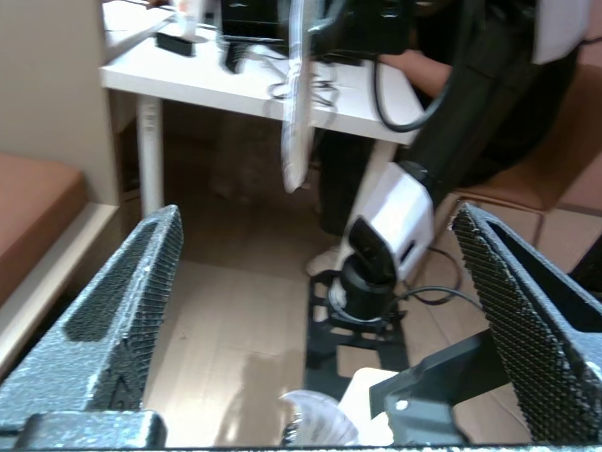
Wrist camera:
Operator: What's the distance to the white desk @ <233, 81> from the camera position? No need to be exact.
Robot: 75 cm
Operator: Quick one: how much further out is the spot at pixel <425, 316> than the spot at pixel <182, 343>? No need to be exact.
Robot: 26 cm
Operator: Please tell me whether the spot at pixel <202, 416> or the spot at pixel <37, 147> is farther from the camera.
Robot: the spot at pixel <202, 416>
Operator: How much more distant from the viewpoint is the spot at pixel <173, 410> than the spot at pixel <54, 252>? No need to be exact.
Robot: 23 cm
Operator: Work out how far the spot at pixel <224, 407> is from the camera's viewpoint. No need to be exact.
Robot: 99 cm
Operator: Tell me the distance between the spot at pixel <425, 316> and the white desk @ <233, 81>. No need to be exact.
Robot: 98 cm
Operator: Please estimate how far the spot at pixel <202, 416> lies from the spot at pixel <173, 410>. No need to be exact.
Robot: 7 cm
